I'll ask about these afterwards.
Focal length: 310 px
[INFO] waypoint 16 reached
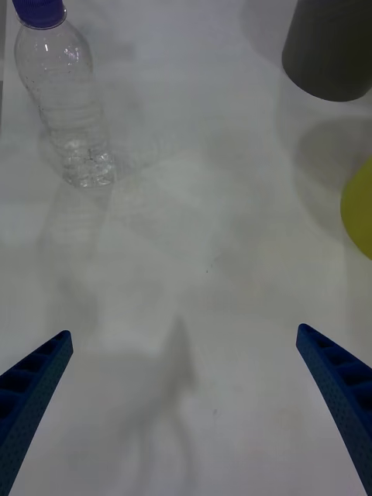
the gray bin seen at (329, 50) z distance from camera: 408 mm.
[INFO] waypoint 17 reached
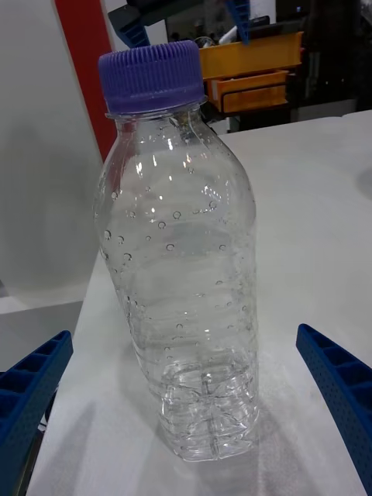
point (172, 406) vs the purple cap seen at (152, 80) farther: Point (172, 406).
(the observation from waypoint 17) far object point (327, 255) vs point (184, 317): Point (327, 255).
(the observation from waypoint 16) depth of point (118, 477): 268 mm.
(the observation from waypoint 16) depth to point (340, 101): 473 mm.
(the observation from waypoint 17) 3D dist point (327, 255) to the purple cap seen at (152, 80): 302 mm.
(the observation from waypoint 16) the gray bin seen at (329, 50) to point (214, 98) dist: 163 mm.
